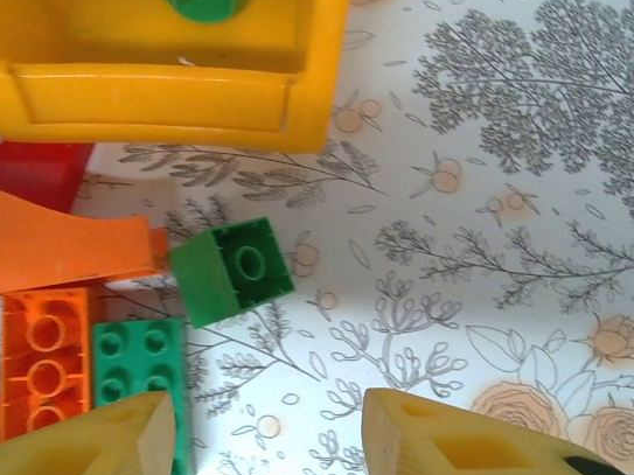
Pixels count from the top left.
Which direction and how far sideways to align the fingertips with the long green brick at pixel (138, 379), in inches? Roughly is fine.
2in left.

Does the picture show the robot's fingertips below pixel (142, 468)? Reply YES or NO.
NO.

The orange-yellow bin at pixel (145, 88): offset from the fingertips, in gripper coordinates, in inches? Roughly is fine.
2in left, 2in up, 4in forward.

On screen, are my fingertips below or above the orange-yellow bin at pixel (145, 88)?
Below.

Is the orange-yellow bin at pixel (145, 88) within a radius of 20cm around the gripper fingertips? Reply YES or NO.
YES.

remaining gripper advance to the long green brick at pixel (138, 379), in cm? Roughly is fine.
About 6cm.

